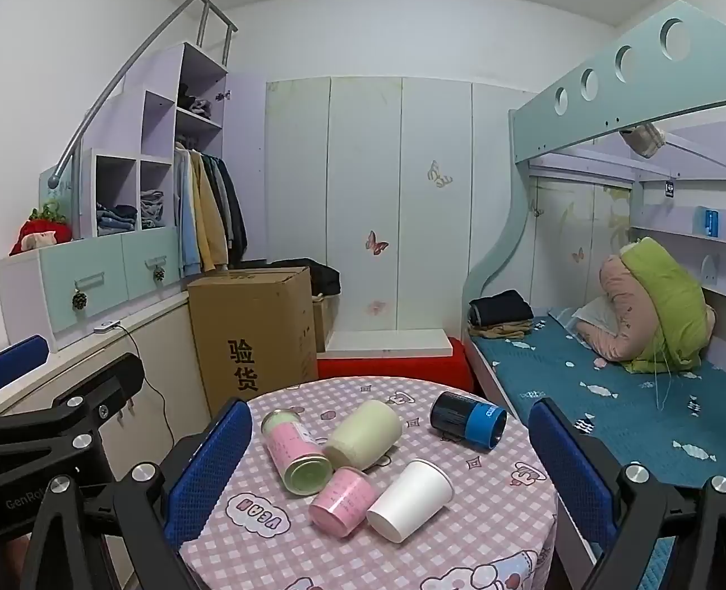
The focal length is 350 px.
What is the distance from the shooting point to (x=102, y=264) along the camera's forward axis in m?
0.89

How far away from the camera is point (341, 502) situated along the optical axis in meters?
0.33

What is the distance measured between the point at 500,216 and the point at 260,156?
1.38 meters

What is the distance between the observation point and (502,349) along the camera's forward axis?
1.53m

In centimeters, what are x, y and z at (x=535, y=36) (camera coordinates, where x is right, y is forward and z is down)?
(105.7, 153.8, -167.2)

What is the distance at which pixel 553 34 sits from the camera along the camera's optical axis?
1.52 metres

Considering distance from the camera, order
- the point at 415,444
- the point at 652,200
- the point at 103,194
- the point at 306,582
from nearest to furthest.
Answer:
the point at 306,582 < the point at 415,444 < the point at 103,194 < the point at 652,200

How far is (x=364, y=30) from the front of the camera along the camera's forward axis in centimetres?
161.5

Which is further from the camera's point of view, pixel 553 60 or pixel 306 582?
pixel 553 60

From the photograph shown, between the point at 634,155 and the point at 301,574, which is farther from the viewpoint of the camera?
the point at 634,155

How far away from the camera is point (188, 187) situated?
1323 millimetres

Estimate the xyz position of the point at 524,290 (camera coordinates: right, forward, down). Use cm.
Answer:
(94.9, 188.8, -3.2)

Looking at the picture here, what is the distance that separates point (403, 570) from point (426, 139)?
6.194 ft

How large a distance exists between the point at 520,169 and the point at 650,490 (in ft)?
6.54

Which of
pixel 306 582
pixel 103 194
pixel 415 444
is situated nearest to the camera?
pixel 306 582

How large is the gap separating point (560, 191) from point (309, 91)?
1566 mm

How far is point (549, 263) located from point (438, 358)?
91.0 centimetres

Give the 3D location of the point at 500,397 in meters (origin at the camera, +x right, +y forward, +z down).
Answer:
(0.522, 1.212, 0.392)

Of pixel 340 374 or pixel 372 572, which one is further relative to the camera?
pixel 340 374

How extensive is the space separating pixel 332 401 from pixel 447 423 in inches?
9.64

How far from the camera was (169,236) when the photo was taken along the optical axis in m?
1.28

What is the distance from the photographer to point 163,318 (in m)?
1.12

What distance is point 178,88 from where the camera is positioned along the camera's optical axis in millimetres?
1235
